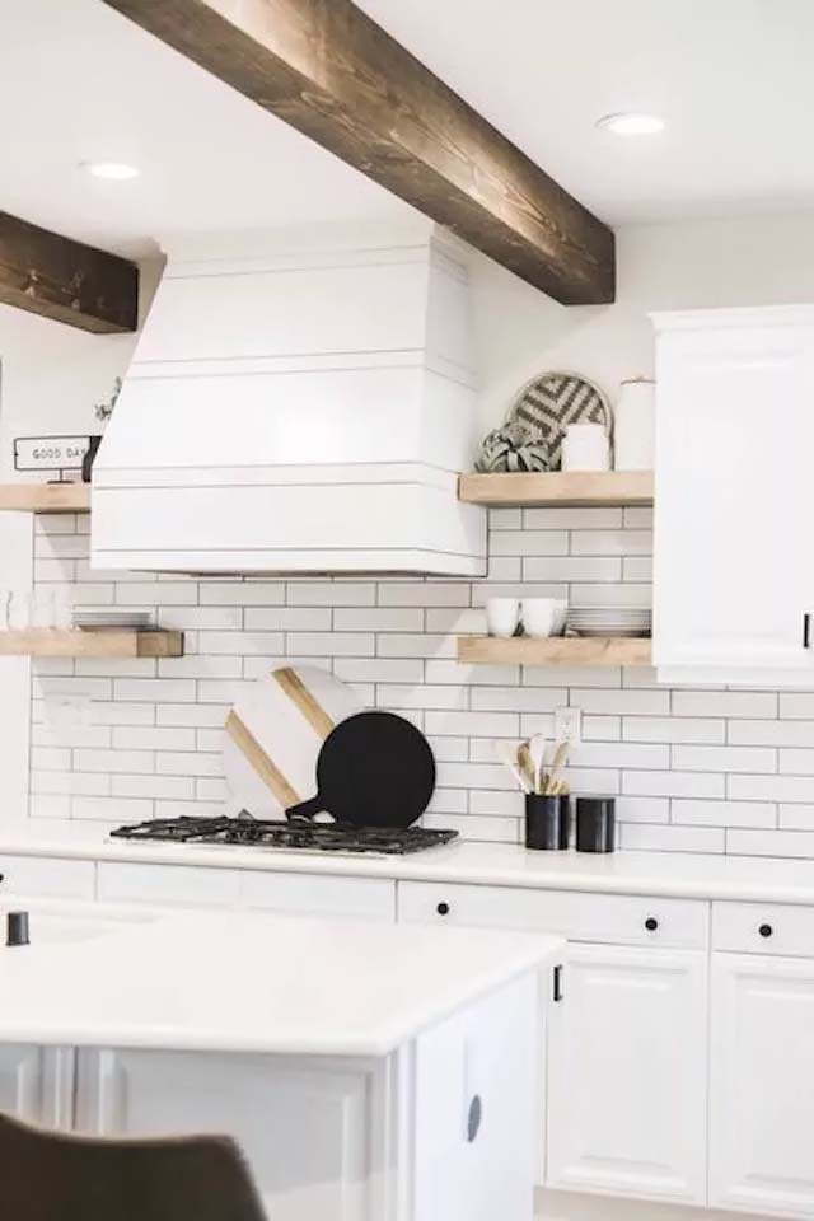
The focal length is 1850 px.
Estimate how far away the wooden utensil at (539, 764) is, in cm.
541.4
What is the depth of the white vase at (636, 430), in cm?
533.2
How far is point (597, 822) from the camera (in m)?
5.312
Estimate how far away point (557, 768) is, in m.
5.426
